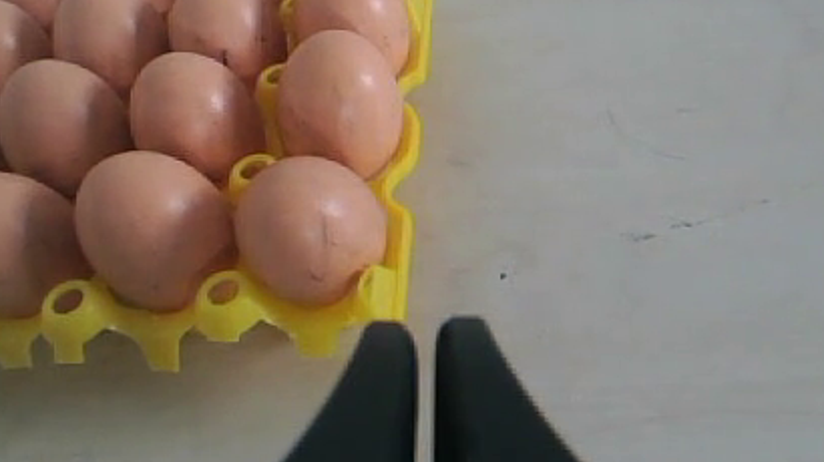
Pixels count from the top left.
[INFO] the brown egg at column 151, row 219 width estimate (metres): 0.041
